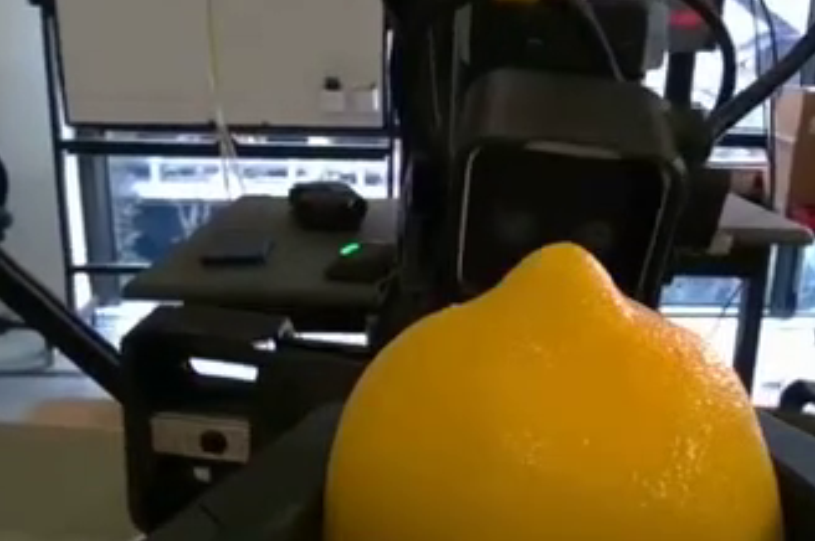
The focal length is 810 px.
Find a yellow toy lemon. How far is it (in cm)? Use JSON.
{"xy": [552, 517], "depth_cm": 7.5}
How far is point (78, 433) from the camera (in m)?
0.510
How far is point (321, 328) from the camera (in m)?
0.910
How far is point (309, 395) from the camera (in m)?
0.169
